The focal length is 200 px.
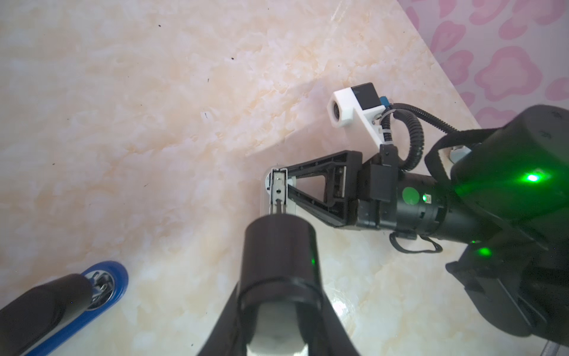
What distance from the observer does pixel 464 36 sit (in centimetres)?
39.8

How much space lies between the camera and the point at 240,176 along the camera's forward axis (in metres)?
0.24

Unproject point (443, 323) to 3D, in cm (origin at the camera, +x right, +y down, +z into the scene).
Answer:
(21.4, 17.6, 25.6)

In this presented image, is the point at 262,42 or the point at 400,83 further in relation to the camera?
the point at 400,83

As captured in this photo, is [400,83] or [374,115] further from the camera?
[400,83]

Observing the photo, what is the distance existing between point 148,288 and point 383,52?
47.5 cm

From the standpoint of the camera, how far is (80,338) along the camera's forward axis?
167 millimetres

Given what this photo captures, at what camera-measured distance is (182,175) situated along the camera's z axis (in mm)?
220

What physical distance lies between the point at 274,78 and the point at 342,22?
0.616 ft

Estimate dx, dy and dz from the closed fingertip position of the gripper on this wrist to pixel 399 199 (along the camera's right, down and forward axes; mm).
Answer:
(108, -33, 80)

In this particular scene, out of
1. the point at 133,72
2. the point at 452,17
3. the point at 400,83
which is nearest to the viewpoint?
the point at 133,72

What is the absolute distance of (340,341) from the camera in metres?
0.06

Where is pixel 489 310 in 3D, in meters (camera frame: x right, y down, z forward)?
(0.179, 0.104, 0.167)

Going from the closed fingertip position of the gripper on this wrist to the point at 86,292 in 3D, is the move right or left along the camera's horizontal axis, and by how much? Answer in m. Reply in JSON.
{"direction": "left", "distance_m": 0.133}

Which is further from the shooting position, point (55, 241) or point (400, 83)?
point (400, 83)

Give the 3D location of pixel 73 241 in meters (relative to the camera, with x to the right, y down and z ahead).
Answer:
(-0.186, 0.054, 0.181)

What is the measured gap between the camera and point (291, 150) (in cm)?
26.2

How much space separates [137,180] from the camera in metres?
0.21

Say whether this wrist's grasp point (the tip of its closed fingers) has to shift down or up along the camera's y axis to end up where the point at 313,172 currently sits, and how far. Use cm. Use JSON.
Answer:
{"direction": "up", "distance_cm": 5.6}

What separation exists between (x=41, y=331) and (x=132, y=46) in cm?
26.9

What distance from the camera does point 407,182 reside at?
0.588 feet

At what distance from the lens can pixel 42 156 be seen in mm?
191

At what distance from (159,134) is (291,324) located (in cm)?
22.8

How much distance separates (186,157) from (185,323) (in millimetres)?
155

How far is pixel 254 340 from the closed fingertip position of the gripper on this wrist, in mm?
32

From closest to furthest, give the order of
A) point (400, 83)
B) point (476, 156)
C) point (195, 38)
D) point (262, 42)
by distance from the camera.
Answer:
point (476, 156) < point (195, 38) < point (262, 42) < point (400, 83)

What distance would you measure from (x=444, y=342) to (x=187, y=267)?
325mm
